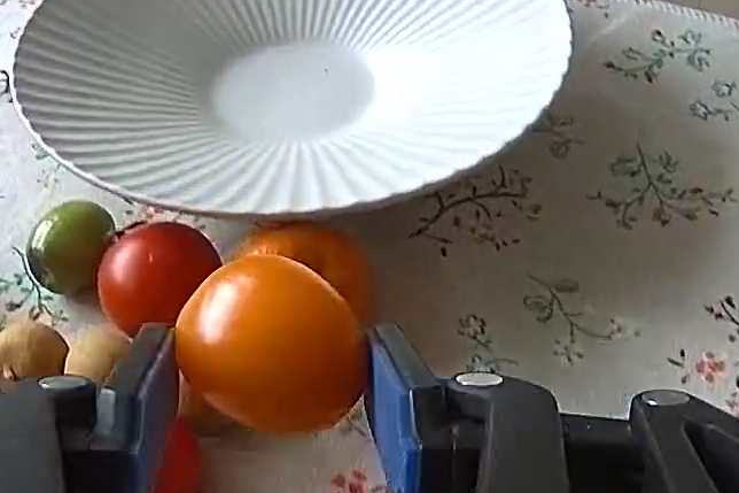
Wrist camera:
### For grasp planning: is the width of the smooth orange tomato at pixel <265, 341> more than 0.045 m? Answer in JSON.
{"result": false}

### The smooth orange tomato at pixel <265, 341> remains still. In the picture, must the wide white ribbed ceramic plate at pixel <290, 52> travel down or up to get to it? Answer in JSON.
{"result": "down"}

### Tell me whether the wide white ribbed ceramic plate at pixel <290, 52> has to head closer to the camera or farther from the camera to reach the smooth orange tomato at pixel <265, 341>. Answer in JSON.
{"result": "closer"}

